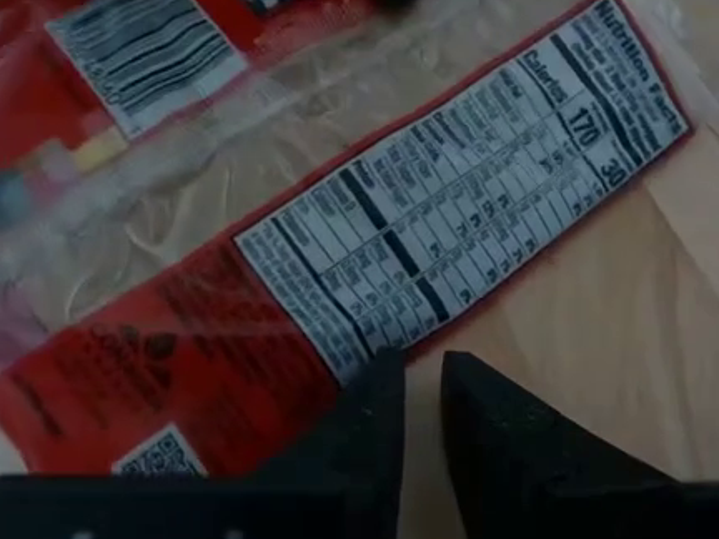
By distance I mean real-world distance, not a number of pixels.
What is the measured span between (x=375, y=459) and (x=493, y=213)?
65 millimetres

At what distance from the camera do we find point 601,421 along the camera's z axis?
0.101 m

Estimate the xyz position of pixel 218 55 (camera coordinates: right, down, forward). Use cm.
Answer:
(-2.9, -4.3, 11.1)

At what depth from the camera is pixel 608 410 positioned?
0.333ft

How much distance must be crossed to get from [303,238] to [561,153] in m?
0.060

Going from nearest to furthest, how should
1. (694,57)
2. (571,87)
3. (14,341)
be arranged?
(14,341) → (571,87) → (694,57)

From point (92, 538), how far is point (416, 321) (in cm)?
7.5

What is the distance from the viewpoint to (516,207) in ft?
0.371

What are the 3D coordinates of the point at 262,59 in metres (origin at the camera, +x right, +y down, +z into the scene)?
(-0.020, -0.043, 0.112)

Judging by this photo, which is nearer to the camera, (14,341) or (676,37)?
(14,341)

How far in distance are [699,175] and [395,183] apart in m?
0.076

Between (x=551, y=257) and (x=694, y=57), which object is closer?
(x=551, y=257)

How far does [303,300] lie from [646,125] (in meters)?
0.091

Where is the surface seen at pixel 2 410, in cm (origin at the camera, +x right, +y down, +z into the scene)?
(-6.3, 2.5, 9.7)

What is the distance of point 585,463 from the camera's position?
0.198ft

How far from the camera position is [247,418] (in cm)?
9.4

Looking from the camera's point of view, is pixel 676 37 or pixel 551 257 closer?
pixel 551 257

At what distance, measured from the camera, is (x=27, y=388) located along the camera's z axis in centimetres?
9.5

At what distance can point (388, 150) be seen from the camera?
4.31 inches

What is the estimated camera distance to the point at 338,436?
0.068 metres

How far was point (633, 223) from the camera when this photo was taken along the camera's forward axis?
11.9 cm

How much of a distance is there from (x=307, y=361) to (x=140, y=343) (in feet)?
0.096

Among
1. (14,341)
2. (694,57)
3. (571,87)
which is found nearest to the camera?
(14,341)
